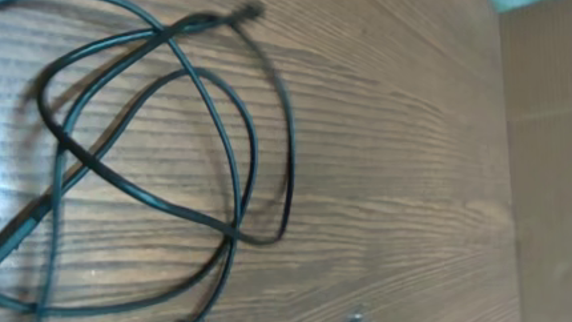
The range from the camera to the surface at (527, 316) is 786 millimetres.
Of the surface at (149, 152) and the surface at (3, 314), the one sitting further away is the surface at (149, 152).
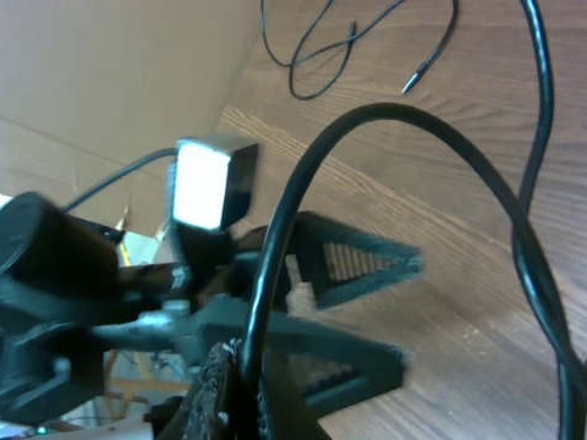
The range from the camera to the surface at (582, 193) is 365 millimetres.
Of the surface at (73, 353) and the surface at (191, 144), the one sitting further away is the surface at (73, 353).
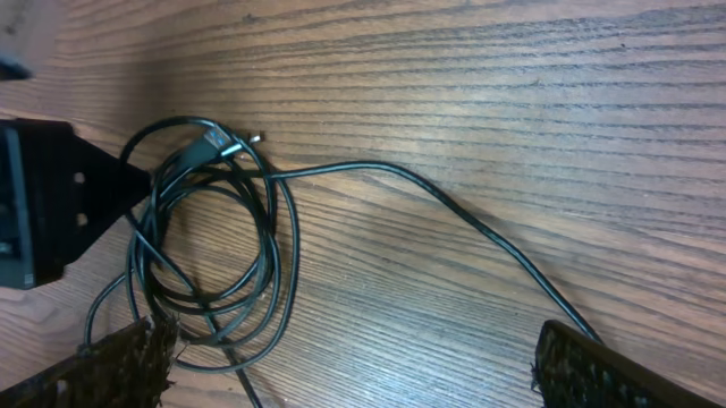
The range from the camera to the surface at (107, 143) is 283 millimetres.
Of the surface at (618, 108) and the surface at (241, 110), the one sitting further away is the surface at (241, 110).
